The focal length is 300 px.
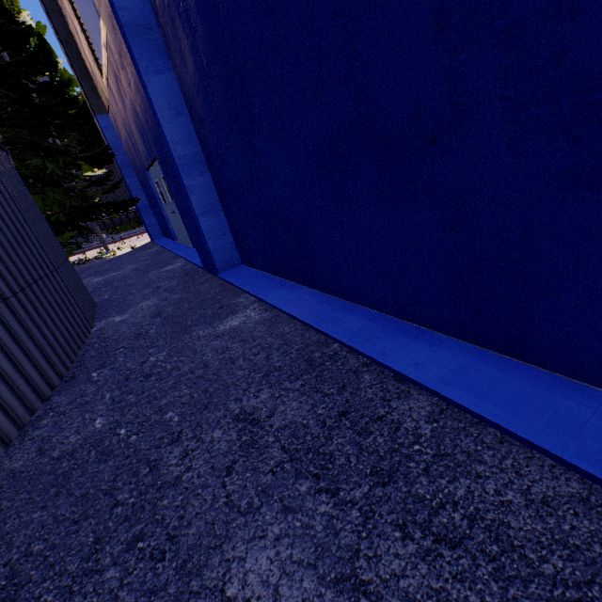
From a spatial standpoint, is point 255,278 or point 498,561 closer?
point 498,561

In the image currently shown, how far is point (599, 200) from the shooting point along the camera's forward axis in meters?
1.21

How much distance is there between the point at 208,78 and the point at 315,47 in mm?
2124

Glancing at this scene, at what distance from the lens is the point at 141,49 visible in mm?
4117

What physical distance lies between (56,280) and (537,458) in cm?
522

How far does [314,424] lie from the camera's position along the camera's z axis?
1817 millimetres

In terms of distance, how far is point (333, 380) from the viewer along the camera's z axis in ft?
6.99

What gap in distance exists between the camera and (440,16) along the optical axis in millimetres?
1391

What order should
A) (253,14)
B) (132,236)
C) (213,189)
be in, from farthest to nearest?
(132,236) > (213,189) > (253,14)

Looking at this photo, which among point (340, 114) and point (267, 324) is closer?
point (340, 114)

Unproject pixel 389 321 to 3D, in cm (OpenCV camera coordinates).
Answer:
(75, 17, 255)

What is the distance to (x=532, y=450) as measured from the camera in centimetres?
136

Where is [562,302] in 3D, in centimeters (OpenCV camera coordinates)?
(128, 1, 147)

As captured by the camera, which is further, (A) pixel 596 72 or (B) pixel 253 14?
(B) pixel 253 14

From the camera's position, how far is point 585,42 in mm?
1065

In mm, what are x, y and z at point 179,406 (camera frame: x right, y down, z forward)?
(-935, 812, 2311)

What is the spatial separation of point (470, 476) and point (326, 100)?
2448 millimetres

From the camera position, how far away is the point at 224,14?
2.77m

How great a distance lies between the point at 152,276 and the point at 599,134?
7373 millimetres

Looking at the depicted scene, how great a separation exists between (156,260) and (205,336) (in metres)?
6.59

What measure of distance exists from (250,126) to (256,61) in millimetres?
624

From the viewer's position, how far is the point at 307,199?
9.58 feet

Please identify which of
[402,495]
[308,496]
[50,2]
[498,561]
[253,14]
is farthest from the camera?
[50,2]
